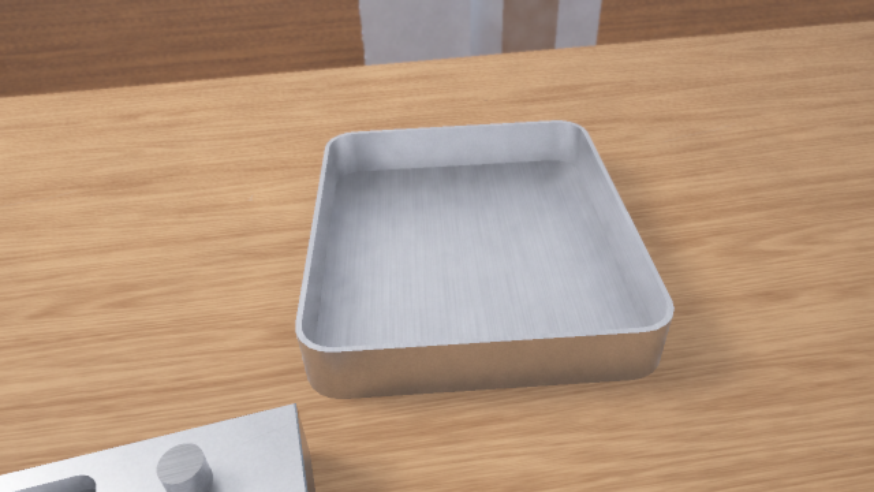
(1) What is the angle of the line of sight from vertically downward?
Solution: Around 51 deg.
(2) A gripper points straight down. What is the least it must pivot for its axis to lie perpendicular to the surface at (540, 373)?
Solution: Around 90 deg.
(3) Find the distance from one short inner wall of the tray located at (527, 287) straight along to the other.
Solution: Around 13.7 centimeters.
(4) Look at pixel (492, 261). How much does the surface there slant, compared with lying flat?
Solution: Around 0 deg.
